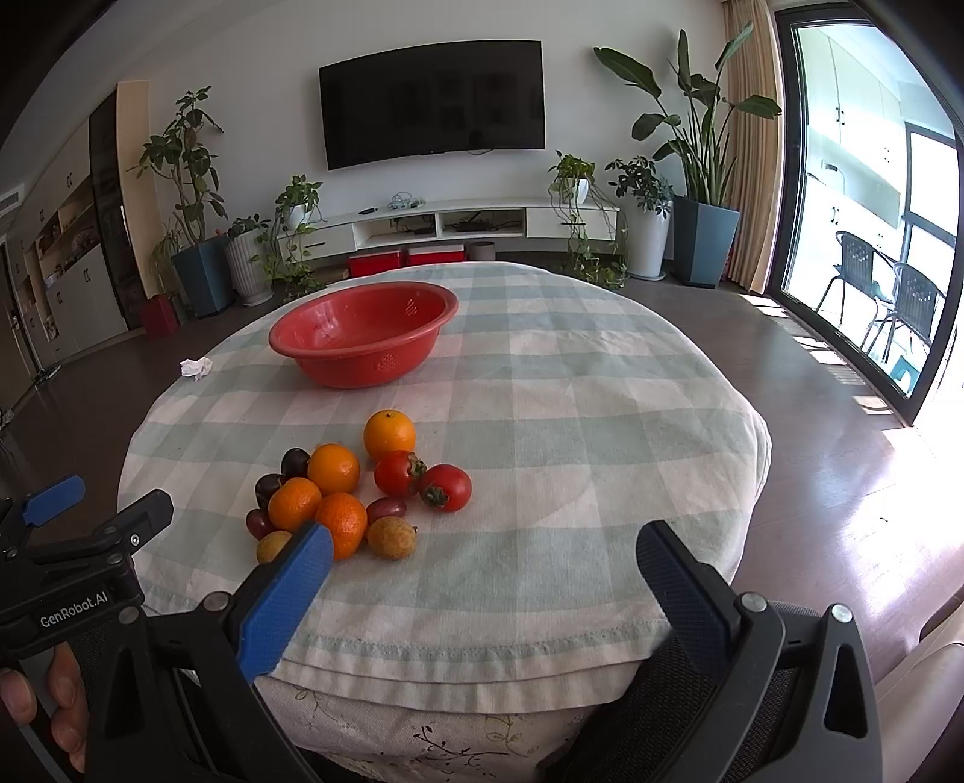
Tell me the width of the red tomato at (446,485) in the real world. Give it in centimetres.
3.1
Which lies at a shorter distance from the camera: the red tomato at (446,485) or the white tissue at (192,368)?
red tomato
